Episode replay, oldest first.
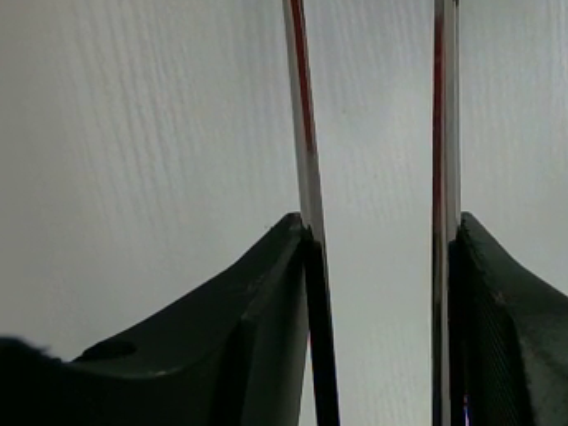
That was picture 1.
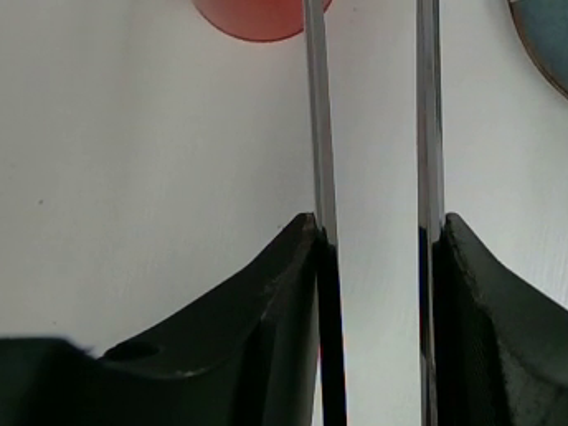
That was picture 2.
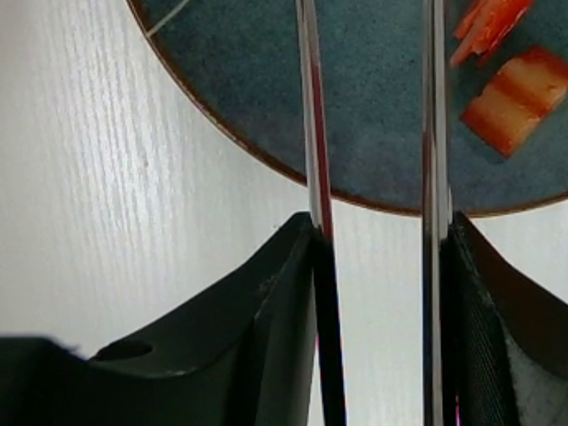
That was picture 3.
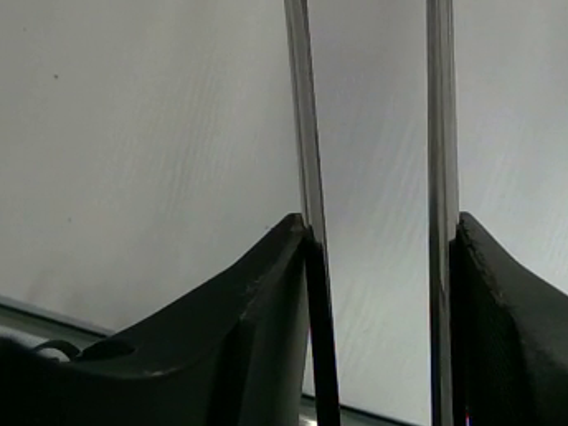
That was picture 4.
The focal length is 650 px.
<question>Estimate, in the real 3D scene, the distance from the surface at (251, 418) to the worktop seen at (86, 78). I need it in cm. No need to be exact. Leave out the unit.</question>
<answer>31</answer>
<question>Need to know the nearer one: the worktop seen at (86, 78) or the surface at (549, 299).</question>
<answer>surface at (549, 299)</answer>
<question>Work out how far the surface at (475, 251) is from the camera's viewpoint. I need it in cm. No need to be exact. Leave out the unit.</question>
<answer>11</answer>
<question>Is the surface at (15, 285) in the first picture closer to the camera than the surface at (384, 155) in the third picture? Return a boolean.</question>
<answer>False</answer>
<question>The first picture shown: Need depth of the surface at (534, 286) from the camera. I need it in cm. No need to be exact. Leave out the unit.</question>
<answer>10</answer>
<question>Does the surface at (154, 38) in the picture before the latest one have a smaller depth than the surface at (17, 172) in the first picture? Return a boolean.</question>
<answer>True</answer>
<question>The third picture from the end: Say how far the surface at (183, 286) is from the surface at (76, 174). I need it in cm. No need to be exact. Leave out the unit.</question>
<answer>10</answer>
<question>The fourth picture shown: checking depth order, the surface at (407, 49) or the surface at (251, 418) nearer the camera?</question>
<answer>surface at (251, 418)</answer>
